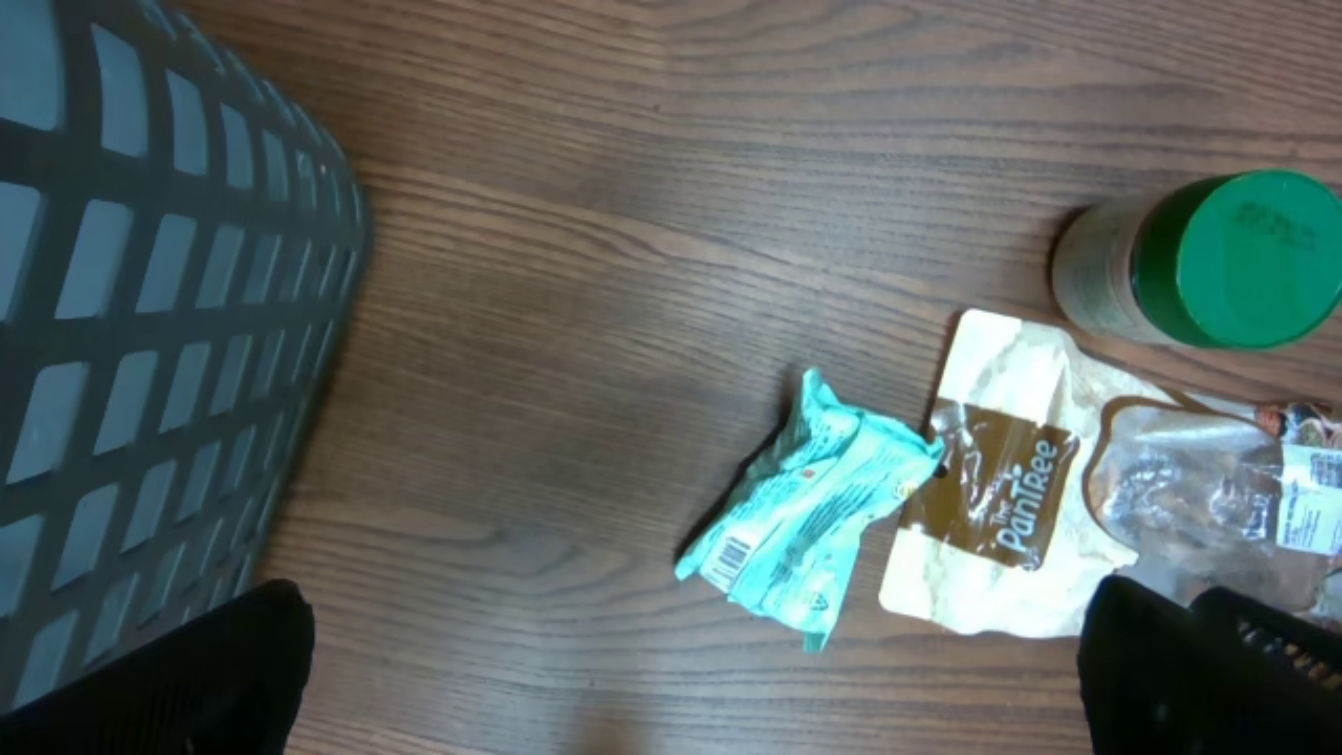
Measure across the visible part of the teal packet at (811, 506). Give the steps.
True span ≈ 11.2 cm
Edges: (747, 609), (872, 412)
Apparent span = √((872 − 747)² + (609 − 412)²) = 233 px
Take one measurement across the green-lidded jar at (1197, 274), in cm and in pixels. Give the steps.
True span ≈ 6.0 cm
Edges: (1197, 183), (1197, 344)
Apparent span = 344 − 183 = 161 px
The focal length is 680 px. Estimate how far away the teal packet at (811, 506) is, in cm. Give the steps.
Depth = focal length × true span ÷ apparent span = 680 × 11.2 ÷ 233 = 32.7 cm
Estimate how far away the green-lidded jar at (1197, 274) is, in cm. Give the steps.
Depth = focal length × true span ÷ apparent span = 680 × 6.0 ÷ 161 = 25.3 cm
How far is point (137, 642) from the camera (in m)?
0.212
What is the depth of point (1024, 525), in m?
0.331
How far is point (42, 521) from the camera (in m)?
0.151
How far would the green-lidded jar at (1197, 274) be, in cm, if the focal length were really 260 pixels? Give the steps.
Depth = focal length × true span ÷ apparent span = 260 × 6.0 ÷ 161 = 9.7 cm
